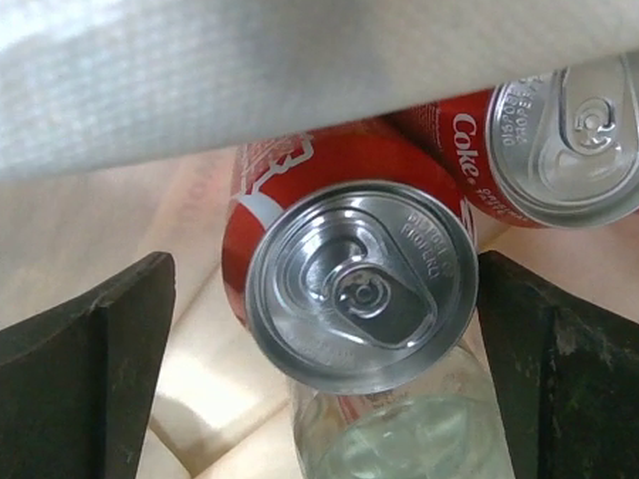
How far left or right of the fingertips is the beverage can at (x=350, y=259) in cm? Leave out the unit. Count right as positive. 0.6
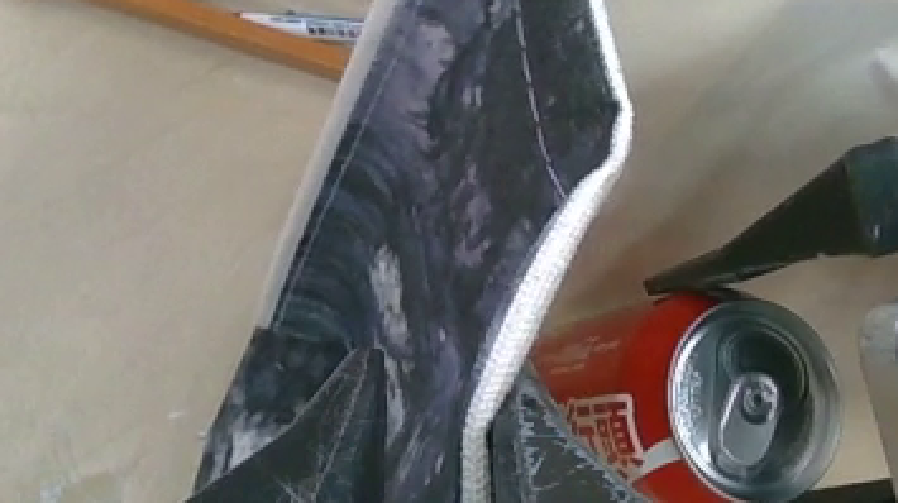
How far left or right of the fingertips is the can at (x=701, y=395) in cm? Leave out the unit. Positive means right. 6.2
